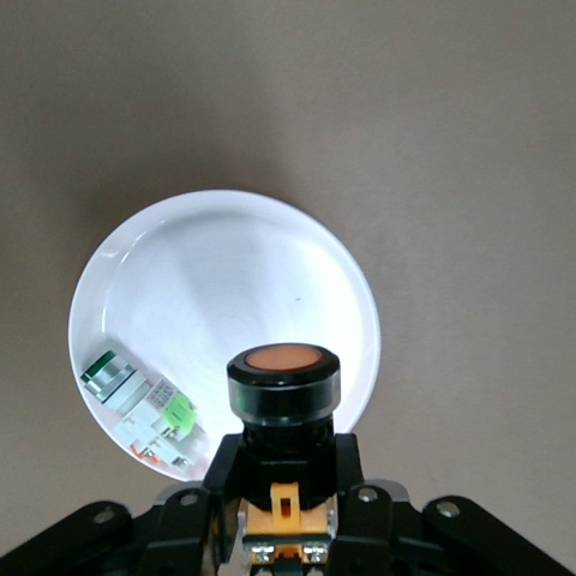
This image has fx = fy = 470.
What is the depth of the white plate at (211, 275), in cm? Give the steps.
True span ≈ 18.0 cm
Opposite edges: (75, 373), (365, 280)
Span in the image = √((365 − 75)² + (373 − 280)²) = 305 px
Depth = focal length × true span ÷ span in the image = 470 × 18.0 ÷ 305 = 27.7 cm
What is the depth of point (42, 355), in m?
0.29
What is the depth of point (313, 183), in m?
0.28
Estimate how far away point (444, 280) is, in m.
0.29
